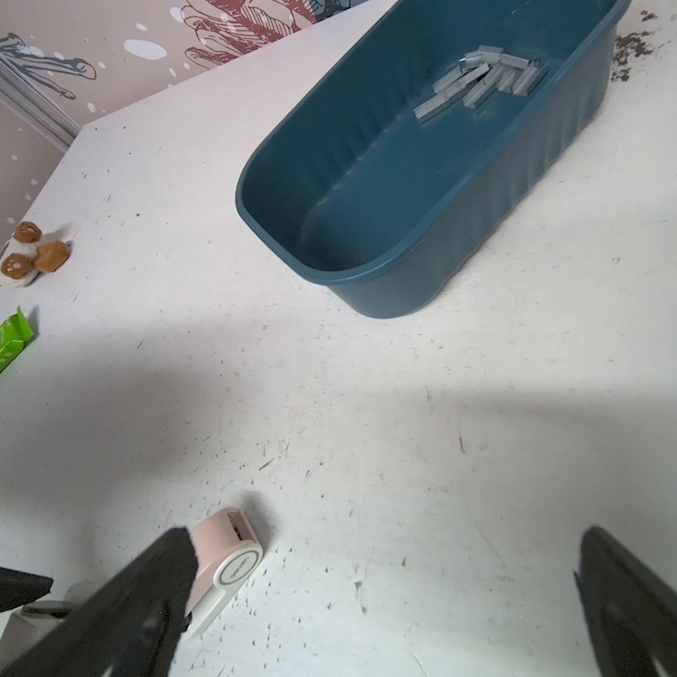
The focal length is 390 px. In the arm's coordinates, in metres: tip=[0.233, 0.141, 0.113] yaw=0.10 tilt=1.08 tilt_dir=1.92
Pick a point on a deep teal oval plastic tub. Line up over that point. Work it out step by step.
Deep teal oval plastic tub: pixel (359, 180)
Spot straight below the gripper: (476, 561)
Error right in the picture ≈ -0.058 m
Error up in the picture ≈ 0.252 m
Picture right, in the arm's axes = (cos(yaw), sin(yaw)) = (cos(0.10), sin(0.10)) = (0.995, 0.100)
Picture up, in the arm's axes = (-sin(yaw), cos(yaw)) = (-0.100, 0.995)
Move = error right · picture right + error up · picture up = -0.058 · (0.995, 0.100) + 0.252 · (-0.100, 0.995) = (-0.083, 0.245) m
New position = tip + move = (0.233, 0.141) + (-0.083, 0.245) = (0.150, 0.386) m
Length of the move = √((-0.083)² + 0.245²) = 0.259 m
Lined up before the move (within 0.02 m)? 0.259 ≥ 0.02, so no
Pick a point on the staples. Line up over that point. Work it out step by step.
Staples: pixel (481, 83)
Spot straight below the gripper: (476, 561)
Error right in the picture ≈ 0.049 m
Error up in the picture ≈ 0.300 m
Picture right, in the arm's axes = (cos(yaw), sin(yaw)) = (cos(0.10), sin(0.10)) = (0.995, 0.100)
Picture up, in the arm's axes = (-sin(yaw), cos(yaw)) = (-0.100, 0.995)
Move = error right · picture right + error up · picture up = 0.049 · (0.995, 0.100) + 0.300 · (-0.100, 0.995) = (0.019, 0.303) m
New position = tip + move = (0.233, 0.141) + (0.019, 0.303) = (0.252, 0.444) m
Length of the move = √(0.019² + 0.303²) = 0.304 m
Lined up before the move (within 0.02 m)? 0.304 ≥ 0.02, so no
